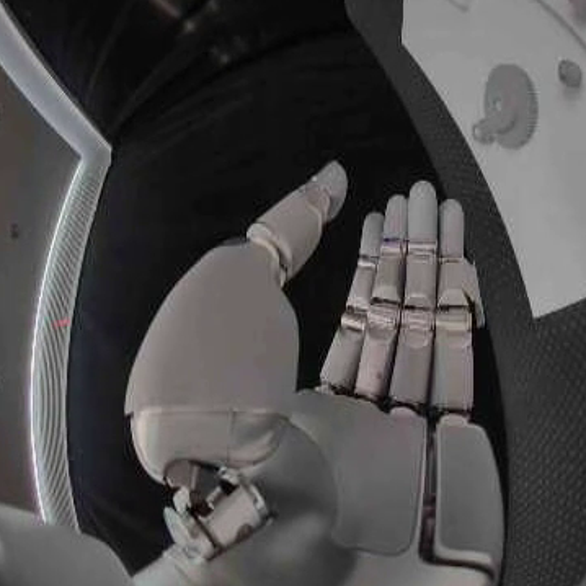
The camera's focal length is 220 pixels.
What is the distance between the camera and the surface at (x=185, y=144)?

Roughly 98.2 centimetres.

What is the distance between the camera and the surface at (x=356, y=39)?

Roughly 82.4 centimetres.

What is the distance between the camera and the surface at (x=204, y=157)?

Roughly 91.7 centimetres.

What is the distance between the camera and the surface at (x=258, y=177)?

Roughly 80.9 centimetres.

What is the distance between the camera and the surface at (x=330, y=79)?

Roughly 81.5 centimetres.

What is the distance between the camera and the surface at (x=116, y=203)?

Roughly 108.0 centimetres.

